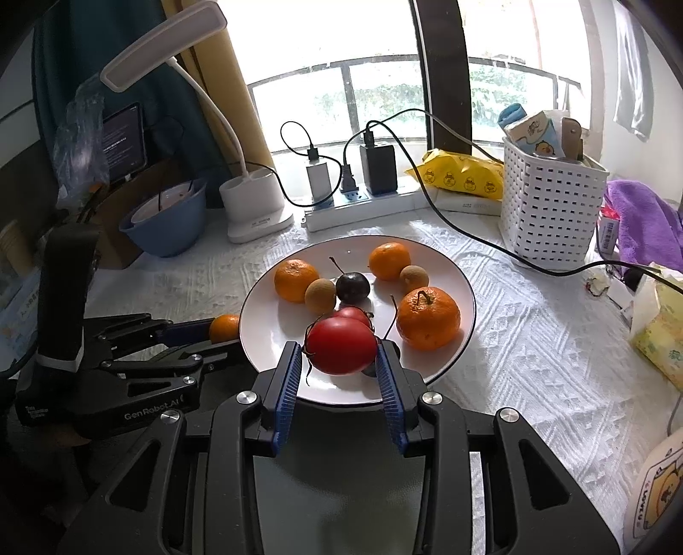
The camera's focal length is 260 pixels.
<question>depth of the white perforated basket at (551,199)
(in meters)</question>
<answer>0.164</answer>
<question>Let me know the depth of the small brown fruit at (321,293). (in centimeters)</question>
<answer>20.0</answer>
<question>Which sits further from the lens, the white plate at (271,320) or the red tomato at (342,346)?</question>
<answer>white plate</answer>
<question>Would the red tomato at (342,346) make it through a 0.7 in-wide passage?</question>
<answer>Nope</answer>
